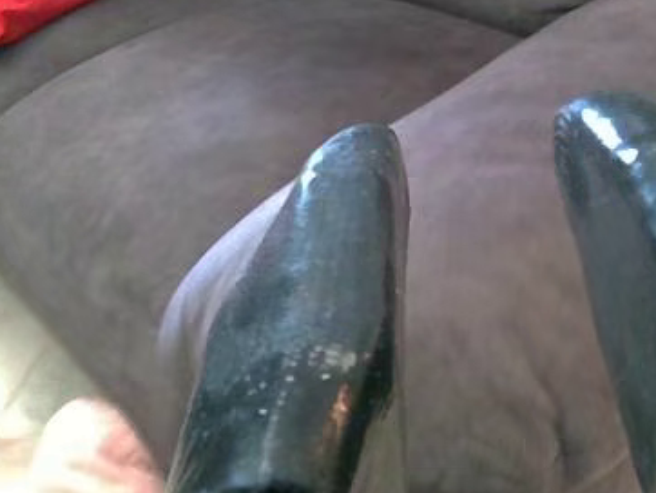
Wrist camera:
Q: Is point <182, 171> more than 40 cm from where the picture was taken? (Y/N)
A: Y
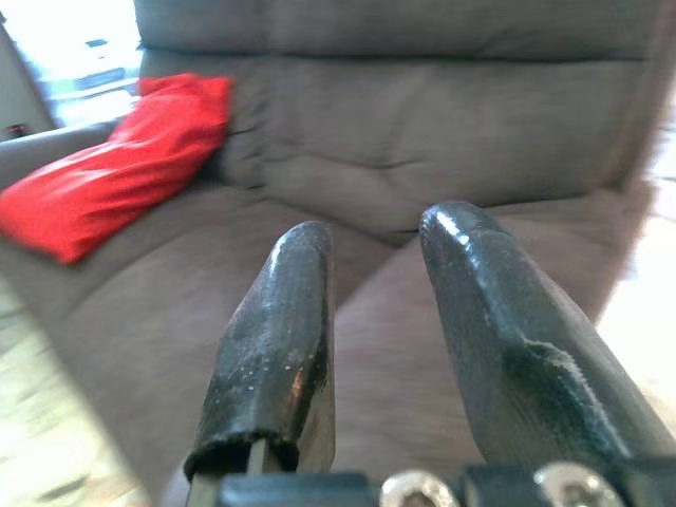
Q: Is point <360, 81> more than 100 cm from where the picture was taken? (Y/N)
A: N
